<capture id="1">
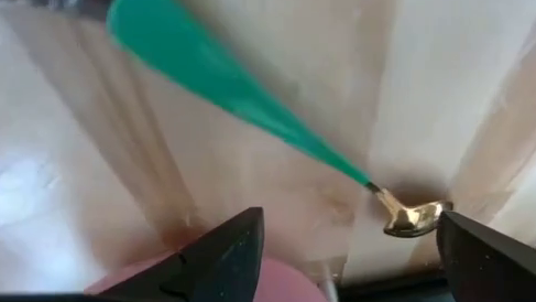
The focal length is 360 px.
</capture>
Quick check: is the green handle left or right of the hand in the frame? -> Left
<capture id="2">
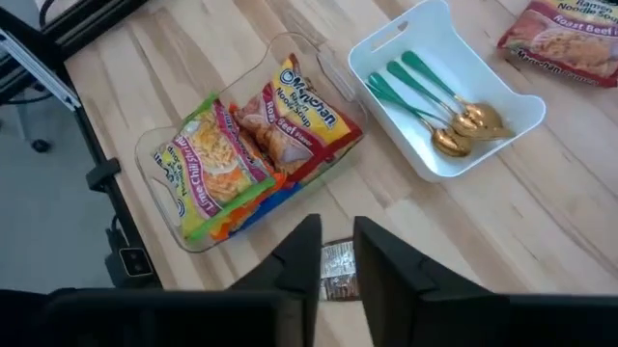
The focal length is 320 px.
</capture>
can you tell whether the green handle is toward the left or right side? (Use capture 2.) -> Right
